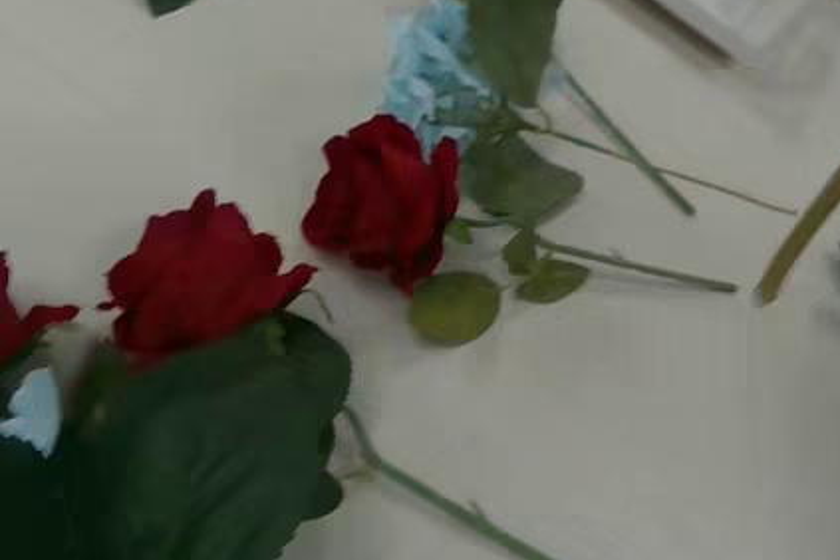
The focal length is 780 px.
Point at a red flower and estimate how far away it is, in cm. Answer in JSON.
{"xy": [378, 195], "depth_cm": 39.3}
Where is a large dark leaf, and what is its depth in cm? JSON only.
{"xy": [167, 495], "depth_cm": 26.8}
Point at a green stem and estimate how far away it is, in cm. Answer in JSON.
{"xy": [475, 523], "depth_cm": 37.4}
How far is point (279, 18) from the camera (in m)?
0.55
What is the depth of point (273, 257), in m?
0.36
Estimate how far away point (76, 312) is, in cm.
31.5
